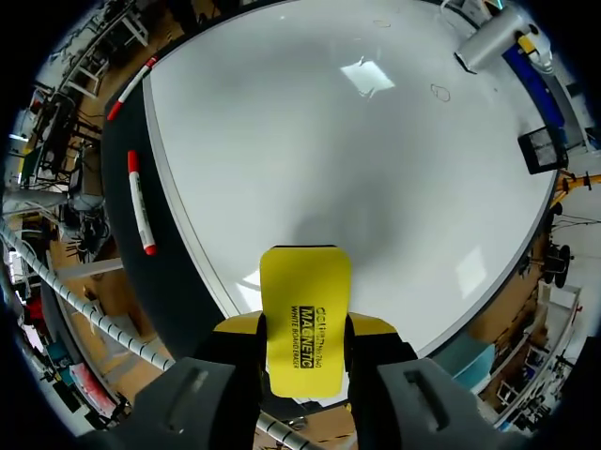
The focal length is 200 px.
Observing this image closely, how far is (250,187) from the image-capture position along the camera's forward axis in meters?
0.173

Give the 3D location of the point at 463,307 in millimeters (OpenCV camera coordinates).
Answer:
(192, 95, 170)

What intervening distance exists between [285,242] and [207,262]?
0.267 ft

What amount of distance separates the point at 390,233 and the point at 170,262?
231mm

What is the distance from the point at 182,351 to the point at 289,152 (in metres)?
0.268

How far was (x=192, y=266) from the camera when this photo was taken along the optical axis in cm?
17.8

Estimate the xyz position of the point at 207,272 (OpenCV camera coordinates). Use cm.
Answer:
(-9.7, 4.2, 17.5)

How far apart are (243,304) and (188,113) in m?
0.223

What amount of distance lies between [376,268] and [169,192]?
225mm

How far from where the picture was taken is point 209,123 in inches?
6.85

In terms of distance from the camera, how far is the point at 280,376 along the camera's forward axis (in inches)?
3.72

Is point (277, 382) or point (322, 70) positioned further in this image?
point (322, 70)

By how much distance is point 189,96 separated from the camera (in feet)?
0.572

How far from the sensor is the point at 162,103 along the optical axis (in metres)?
0.175

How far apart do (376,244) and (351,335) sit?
104 mm

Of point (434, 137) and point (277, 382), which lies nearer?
point (277, 382)

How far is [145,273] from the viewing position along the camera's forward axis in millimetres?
184

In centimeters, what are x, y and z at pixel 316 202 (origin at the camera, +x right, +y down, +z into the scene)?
(1.0, -2.3, 17.2)

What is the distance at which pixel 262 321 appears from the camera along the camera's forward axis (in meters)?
0.094

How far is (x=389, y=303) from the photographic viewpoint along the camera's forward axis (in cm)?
17.2
